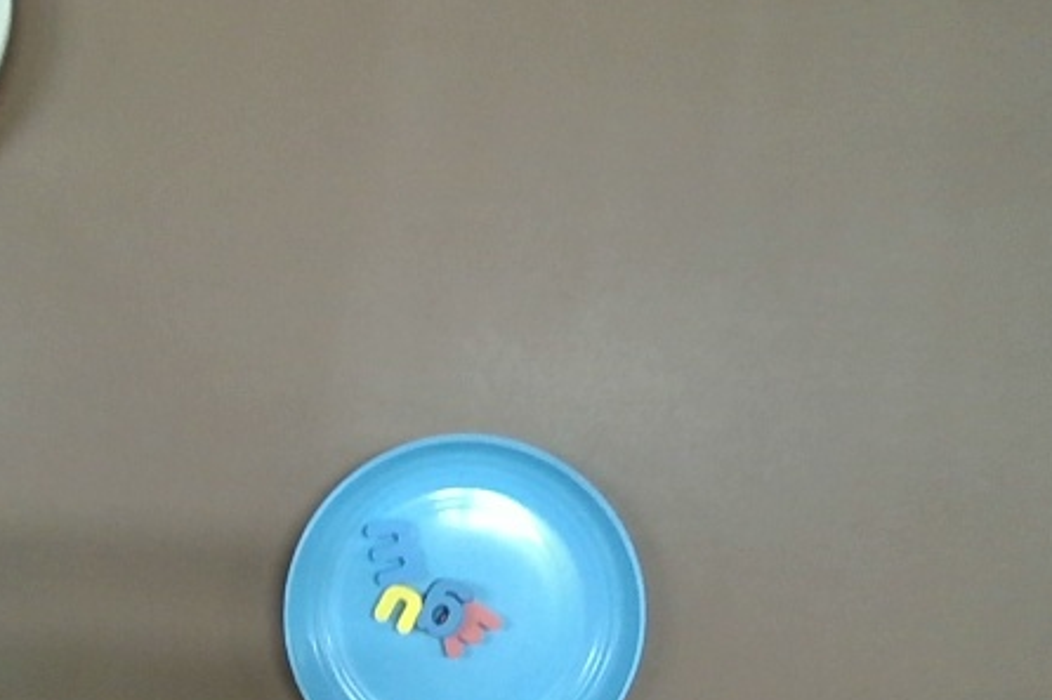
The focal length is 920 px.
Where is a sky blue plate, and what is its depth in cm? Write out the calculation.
Location: (465, 590)
Opposite edges: (286, 615), (645, 615)
Span in pixels = 645 - 286 = 359 px
Real span ≈ 19.7 cm
Depth = focal length × real span / span in pixels = 920 × 19.7 / 359 = 50.5 cm
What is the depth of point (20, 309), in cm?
51.7
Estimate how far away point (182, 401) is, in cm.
51.9
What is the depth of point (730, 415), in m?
0.53
